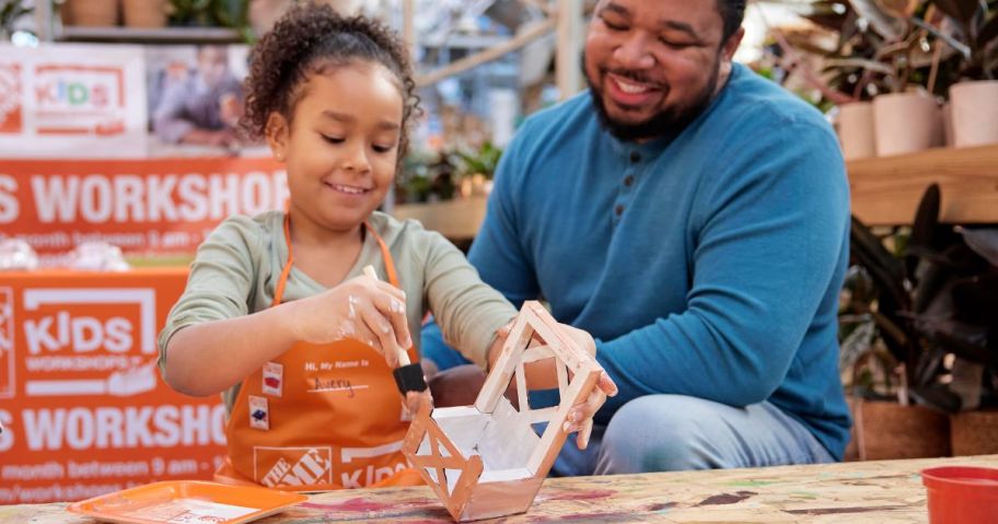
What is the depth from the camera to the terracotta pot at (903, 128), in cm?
289.5
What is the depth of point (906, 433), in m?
2.984
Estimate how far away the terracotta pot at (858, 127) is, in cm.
314.8
